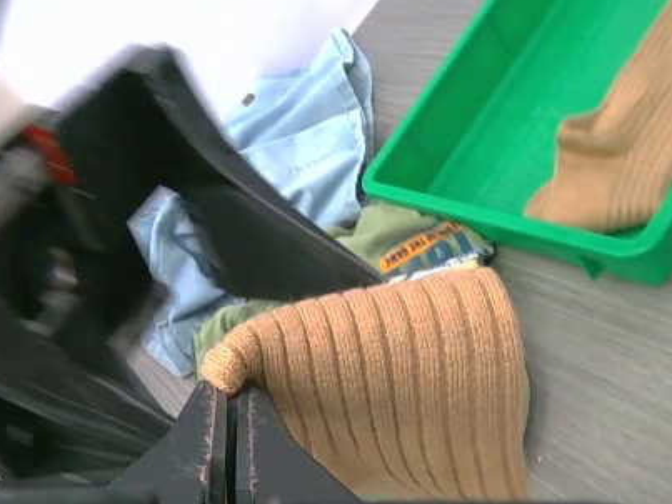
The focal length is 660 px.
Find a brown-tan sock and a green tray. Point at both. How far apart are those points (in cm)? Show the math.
Brown-tan sock: pixel (397, 383), depth ~ 14.0 cm
Green tray: pixel (537, 60), depth ~ 56.4 cm
Difference in the image plane ~ 32.4 cm
Depth difference = 56.4 - 14.0 = 42.4 cm
Total distance = sqrt(difference in the image plane**2 + depth difference**2) = sqrt(32.4**2 + 42.4**2) = 53.4 cm
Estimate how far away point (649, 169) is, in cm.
42.9
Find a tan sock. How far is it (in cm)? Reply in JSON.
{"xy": [622, 152], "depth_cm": 44.7}
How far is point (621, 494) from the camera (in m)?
0.361
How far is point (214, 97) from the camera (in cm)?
82.3
